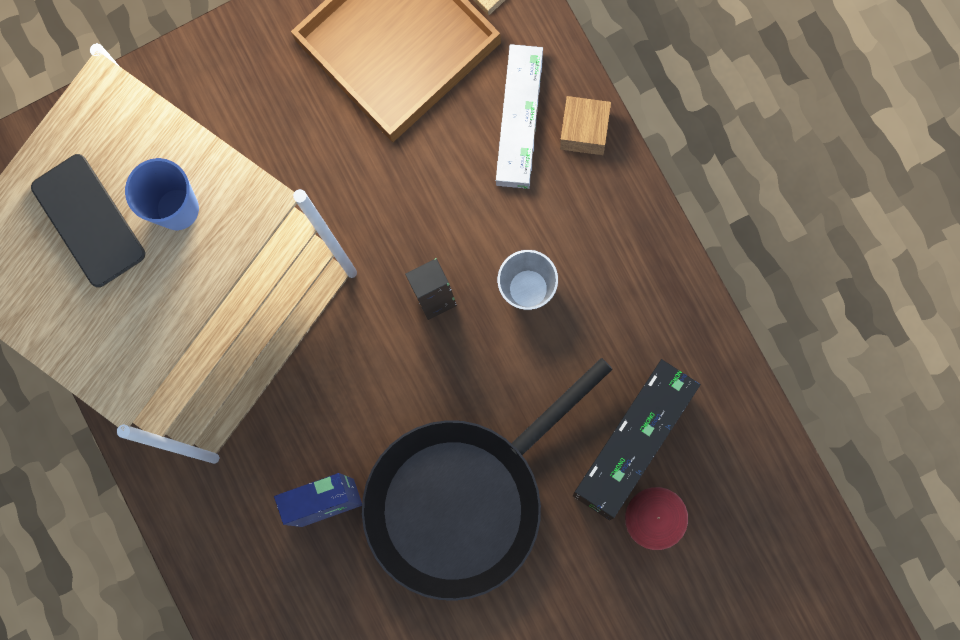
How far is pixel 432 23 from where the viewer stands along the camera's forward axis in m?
2.46

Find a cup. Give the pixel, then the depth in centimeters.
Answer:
(527,279), 240.9 centimeters

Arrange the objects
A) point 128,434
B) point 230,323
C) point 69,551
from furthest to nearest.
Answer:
point 69,551 → point 230,323 → point 128,434

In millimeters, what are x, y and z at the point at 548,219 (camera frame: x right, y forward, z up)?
(95, 2423, 140)

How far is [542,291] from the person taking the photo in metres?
2.41

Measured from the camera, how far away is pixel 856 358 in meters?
3.14

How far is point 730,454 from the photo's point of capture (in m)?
2.37

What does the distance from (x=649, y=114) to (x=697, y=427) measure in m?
0.99

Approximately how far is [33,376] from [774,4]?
153.0 cm

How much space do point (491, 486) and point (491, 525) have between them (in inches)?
2.08

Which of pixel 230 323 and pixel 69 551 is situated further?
pixel 69 551

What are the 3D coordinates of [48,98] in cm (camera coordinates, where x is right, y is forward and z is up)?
(-61.3, 247.3, 31.4)

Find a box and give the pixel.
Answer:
(636, 440)

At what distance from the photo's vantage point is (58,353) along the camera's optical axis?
1894 millimetres

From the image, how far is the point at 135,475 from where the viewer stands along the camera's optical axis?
2396 mm

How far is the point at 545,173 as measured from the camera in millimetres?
2432

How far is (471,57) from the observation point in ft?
7.91

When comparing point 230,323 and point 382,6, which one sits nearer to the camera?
point 230,323

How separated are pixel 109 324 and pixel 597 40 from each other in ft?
5.15
